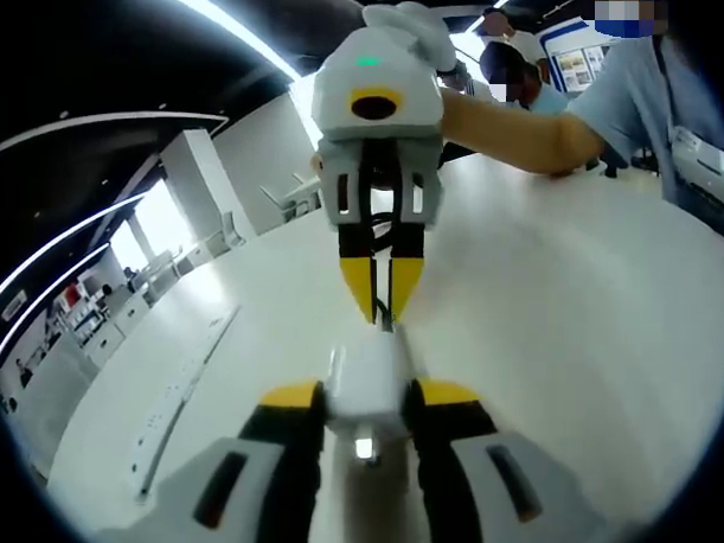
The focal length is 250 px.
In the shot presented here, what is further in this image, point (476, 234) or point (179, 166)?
point (179, 166)

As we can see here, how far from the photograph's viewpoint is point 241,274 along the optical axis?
454 mm

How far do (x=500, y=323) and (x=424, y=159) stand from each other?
112 mm

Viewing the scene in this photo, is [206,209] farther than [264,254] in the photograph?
Yes

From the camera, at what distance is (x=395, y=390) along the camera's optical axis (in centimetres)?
9.2

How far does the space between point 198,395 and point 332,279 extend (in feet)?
0.627

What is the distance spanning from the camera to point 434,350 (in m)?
0.142

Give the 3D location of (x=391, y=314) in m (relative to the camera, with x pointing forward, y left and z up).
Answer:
(0.160, -0.019, -0.028)

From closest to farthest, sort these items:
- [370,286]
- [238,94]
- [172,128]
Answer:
1. [370,286]
2. [172,128]
3. [238,94]

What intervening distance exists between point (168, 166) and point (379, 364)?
15.834 ft

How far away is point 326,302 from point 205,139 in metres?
4.835

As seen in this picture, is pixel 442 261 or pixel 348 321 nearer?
pixel 348 321

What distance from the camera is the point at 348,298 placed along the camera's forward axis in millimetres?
231

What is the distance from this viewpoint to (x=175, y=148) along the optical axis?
2945 millimetres

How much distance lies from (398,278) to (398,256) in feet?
0.043

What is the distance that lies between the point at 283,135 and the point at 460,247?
15.427ft

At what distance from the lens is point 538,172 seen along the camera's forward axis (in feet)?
0.915

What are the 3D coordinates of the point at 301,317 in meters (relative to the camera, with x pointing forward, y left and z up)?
(0.234, 0.058, -0.044)

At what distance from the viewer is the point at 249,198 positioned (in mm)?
4413

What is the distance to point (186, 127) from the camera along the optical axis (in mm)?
2981

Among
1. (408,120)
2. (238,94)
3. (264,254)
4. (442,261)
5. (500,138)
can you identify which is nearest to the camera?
(408,120)

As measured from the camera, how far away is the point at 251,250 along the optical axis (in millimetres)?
609

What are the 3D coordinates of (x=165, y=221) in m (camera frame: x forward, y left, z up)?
(3.931, 4.090, 1.017)
